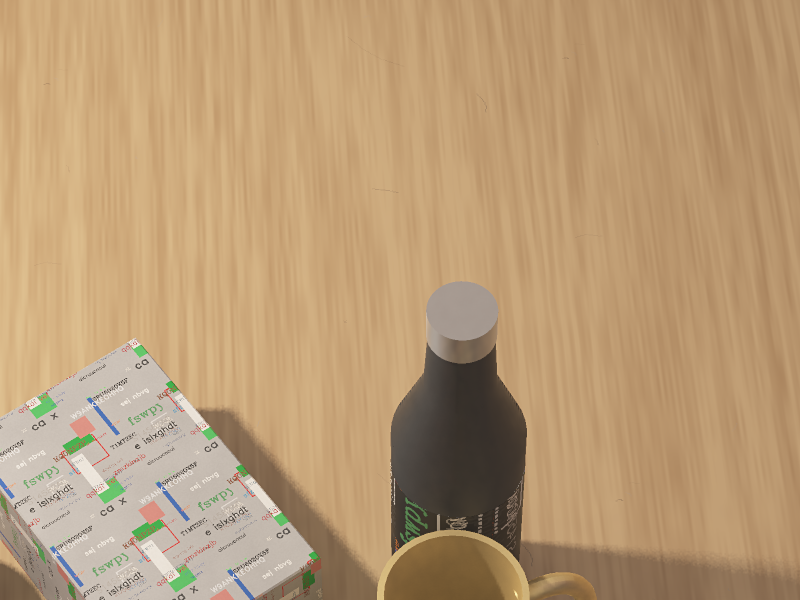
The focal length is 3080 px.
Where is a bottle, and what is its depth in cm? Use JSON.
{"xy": [459, 430], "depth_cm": 131.6}
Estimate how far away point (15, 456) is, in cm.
143.2
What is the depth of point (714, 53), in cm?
165.4
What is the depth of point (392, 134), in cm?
162.3
